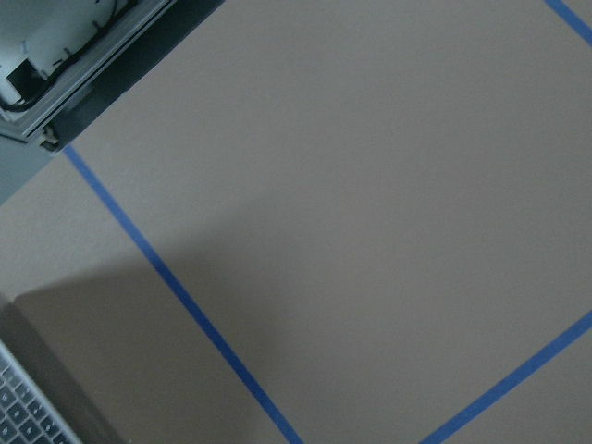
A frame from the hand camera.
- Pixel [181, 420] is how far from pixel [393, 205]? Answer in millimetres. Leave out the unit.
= 262
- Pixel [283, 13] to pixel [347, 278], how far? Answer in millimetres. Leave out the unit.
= 239
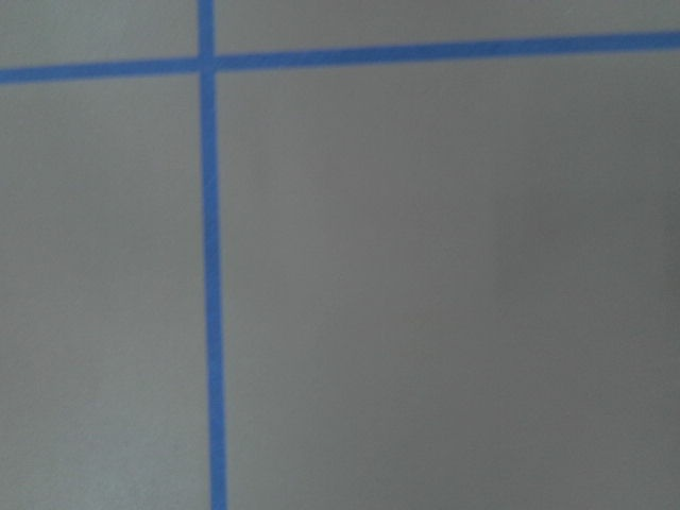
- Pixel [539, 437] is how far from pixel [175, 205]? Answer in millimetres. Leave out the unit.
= 253
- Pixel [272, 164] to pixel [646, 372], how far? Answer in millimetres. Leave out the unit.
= 247
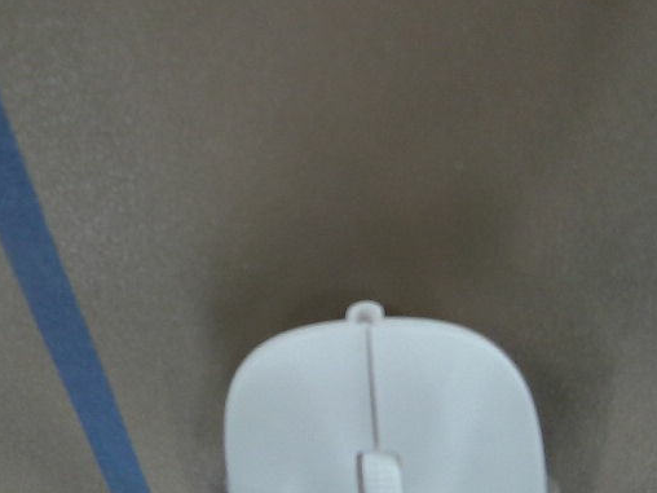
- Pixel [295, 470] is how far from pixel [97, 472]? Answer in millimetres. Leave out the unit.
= 63
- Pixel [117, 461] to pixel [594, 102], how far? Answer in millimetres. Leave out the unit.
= 128
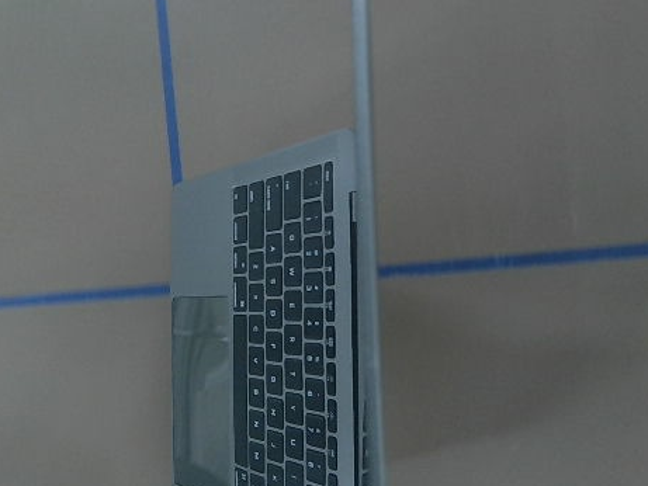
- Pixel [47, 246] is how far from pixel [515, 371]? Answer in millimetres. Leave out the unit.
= 431
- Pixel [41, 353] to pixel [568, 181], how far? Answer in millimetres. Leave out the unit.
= 485
